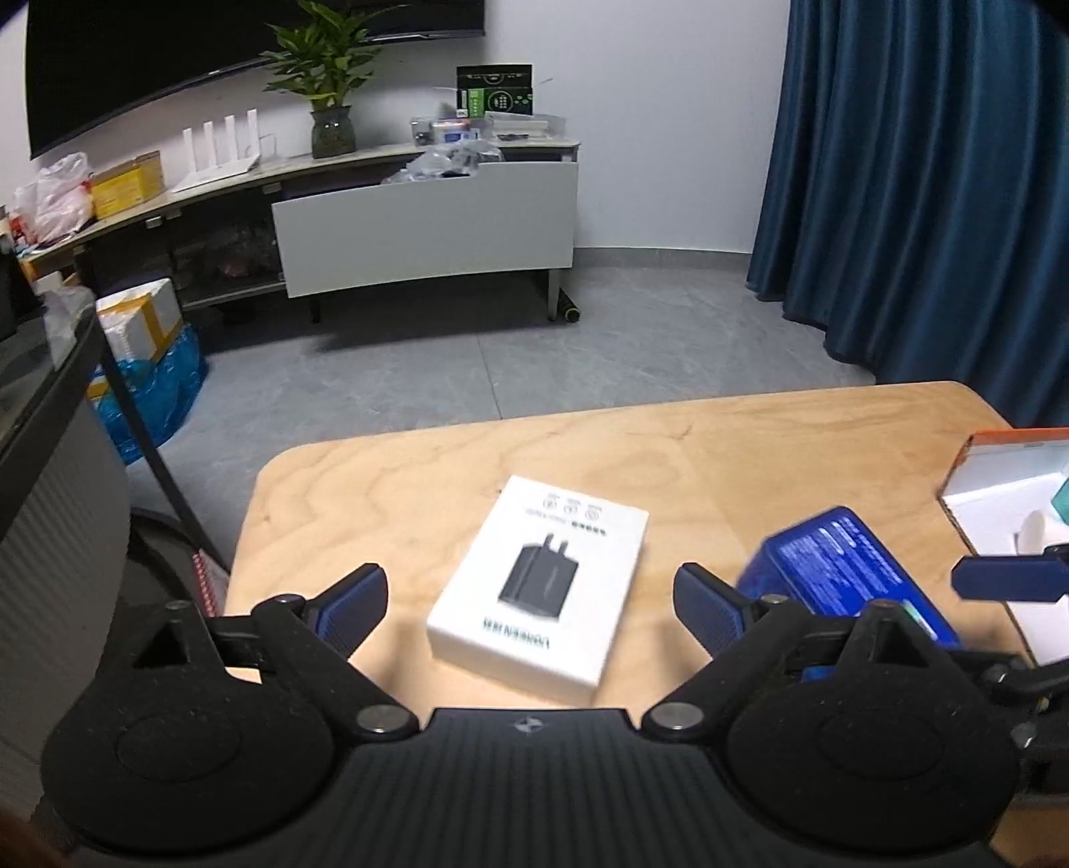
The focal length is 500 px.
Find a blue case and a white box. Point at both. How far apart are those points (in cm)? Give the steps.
Blue case: pixel (826, 561), depth ≈ 14.8 cm
White box: pixel (510, 619), depth ≈ 13.9 cm
Offset in the image plane ≈ 10.7 cm
Depth offset = 14.8 - 13.9 = 0.9 cm
Distance = √(offset in the image plane² + depth offset²) = √(10.7² + 0.9²) = 10.7 cm
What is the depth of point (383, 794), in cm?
4.6
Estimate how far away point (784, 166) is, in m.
1.058
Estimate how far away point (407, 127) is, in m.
1.029
